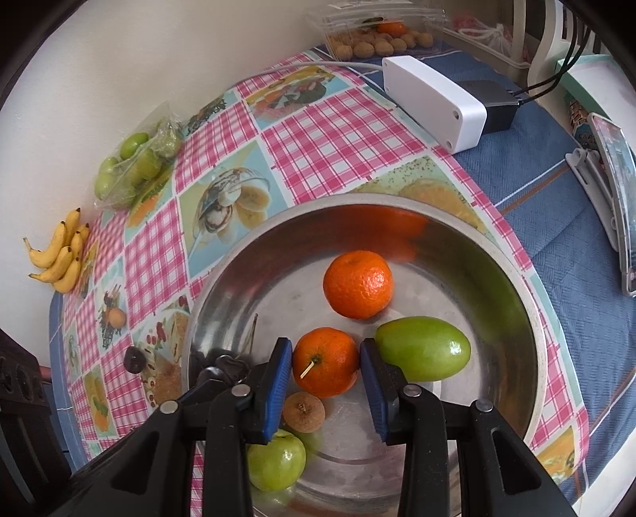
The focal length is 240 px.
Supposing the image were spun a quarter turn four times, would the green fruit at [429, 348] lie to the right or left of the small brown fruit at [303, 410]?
Right
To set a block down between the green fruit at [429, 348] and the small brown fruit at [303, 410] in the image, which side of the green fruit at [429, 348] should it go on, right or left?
Left
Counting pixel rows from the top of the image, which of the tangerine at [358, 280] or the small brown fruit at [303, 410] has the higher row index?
The small brown fruit
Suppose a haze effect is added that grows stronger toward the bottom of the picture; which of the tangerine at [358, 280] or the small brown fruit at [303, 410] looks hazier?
The small brown fruit
